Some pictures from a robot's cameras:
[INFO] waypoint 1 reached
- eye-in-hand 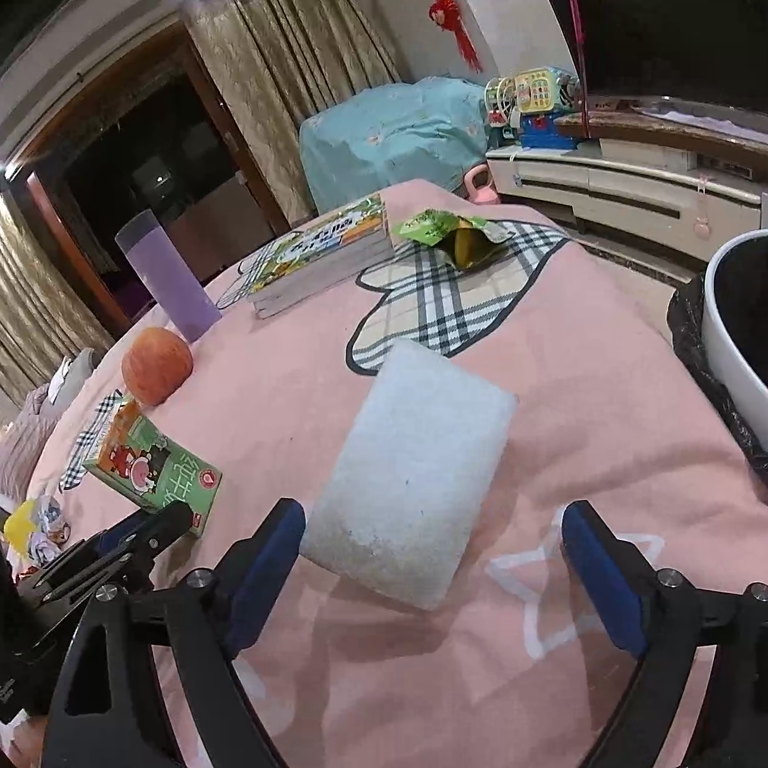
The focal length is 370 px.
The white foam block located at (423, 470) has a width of five centimetres.
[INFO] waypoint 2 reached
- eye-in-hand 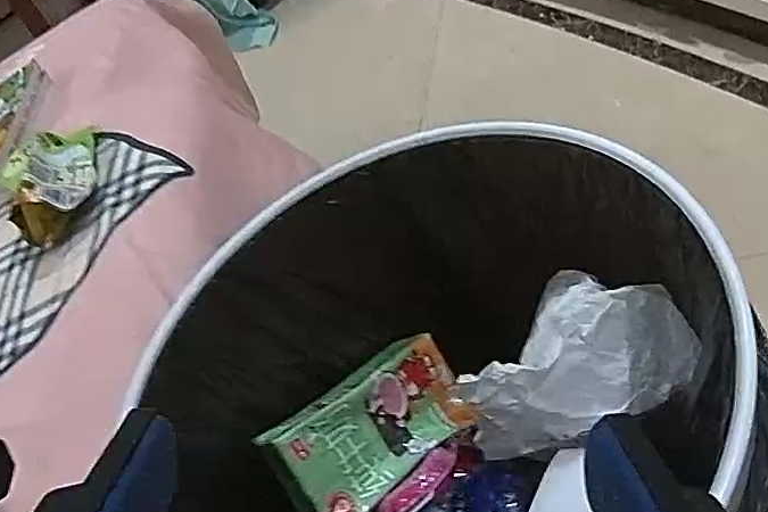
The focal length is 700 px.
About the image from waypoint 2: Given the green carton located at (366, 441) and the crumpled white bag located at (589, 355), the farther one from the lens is the green carton.
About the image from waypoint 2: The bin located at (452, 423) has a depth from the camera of twenty-eight centimetres.
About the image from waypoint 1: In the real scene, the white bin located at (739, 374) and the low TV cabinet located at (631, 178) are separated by one hundred six centimetres, point to point.
